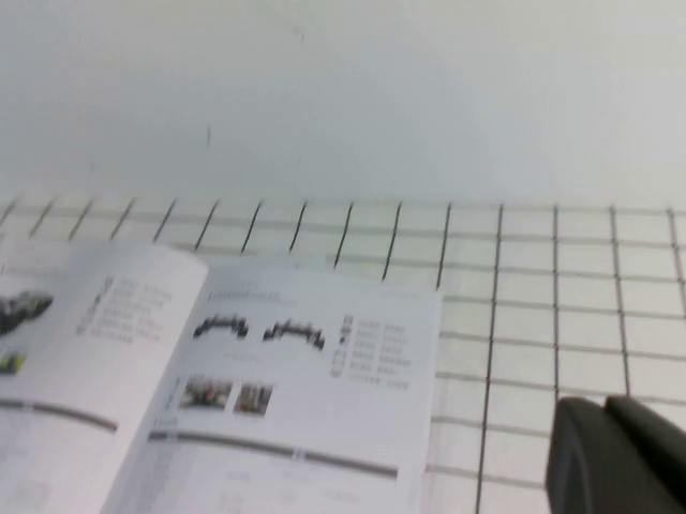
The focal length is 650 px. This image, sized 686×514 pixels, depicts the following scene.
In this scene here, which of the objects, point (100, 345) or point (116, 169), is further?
point (116, 169)

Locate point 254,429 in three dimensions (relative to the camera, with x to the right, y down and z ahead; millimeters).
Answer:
(-61, 112, 461)

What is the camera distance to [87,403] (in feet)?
1.58

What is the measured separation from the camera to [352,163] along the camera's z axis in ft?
1.96

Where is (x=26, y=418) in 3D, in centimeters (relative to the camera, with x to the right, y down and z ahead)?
(-22.8, 10.7, 47.5)

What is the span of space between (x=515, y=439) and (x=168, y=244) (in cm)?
37.0

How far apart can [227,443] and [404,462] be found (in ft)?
0.40

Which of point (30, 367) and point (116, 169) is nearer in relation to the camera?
point (30, 367)

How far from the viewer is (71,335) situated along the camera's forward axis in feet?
1.71

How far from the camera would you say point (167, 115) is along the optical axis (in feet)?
1.94

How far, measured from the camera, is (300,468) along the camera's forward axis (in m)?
0.44

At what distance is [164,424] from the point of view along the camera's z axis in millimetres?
474

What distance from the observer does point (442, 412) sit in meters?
0.47

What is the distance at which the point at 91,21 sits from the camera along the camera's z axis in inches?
20.68

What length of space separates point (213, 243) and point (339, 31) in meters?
0.24

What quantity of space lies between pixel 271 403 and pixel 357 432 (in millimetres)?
67

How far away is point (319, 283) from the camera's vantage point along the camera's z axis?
564 mm

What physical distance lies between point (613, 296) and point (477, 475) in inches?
7.66

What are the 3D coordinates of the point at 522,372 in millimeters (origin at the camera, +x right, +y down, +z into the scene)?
(136, 76, 490)

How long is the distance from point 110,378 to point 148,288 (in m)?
0.09
